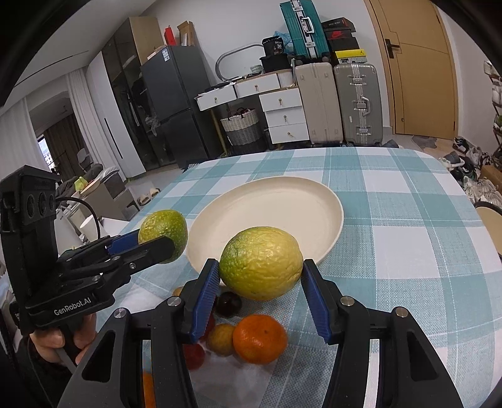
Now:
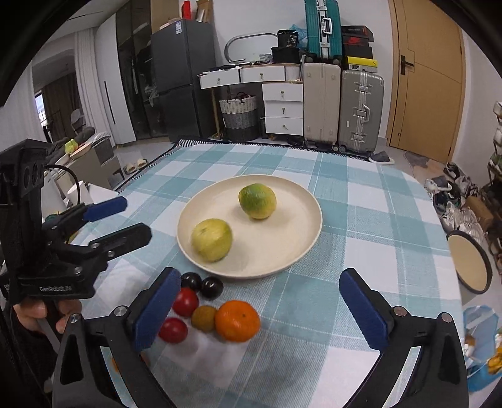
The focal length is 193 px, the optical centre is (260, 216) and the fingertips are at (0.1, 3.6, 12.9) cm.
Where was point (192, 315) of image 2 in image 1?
[207, 337]
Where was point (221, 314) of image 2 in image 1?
[239, 333]
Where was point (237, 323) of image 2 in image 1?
[258, 341]
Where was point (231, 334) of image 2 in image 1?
[252, 355]
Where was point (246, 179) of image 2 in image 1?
[256, 184]
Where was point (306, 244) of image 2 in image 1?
[329, 240]
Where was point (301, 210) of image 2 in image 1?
[318, 205]
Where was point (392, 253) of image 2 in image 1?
[425, 234]
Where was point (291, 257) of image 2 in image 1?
[315, 257]
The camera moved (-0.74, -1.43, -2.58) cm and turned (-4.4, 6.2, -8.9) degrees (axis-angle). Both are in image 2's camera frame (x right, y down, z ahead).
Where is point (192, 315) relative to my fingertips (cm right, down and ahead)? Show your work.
Match in image 1: (207, 337)
Lens distortion: noticeable, but triangulation still works here
With the camera's turn undone = (207, 337) rotated by (4.4, -6.2, 8.9) degrees = (169, 311)
Disparity in x = 169 - 192 = -23 px
Pixels from centre = 169 - 260 = -91 px
Depth = (focal length · move right - pixels from centre · move ahead) / disparity = (193 · (-0.74) - (-91) · (-2.58)) / (-23) = (-142.82 - 234.78) / (-23) = -377.6 / (-23) = 16.4 cm
Right of the camera ≈ -6.7 cm
Down from the camera ≈ 9.8 cm
Offset = (right, down, depth) - fingertips = (-6.7, 9.8, 16.4) - (0.1, 3.6, 12.9) = (-6.8, 6.2, 3.5) cm
Between the fingers? no
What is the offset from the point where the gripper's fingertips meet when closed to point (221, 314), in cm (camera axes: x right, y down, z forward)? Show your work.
Match in image 1: (239, 333)
Lens distortion: noticeable, but triangulation still works here
With the camera's turn undone = (239, 333) rotated by (4.4, -6.2, 8.9) degrees = (202, 310)
Disparity in x = 202 - 221 = -19 px
Pixels from centre = 202 - 260 = -58 px
Depth = (focal length · move right - pixels from centre · move ahead) / disparity = (193 · (-0.74) - (-58) · (-2.58)) / (-19) = (-142.82 - 149.64) / (-19) = -292.46 / (-19) = 15.4 cm
Right of the camera ≈ -3.5 cm
Down from the camera ≈ 8.7 cm
Offset = (right, down, depth) - fingertips = (-3.5, 8.7, 15.4) - (0.1, 3.6, 12.9) = (-3.6, 5.1, 2.5) cm
Between the fingers? no
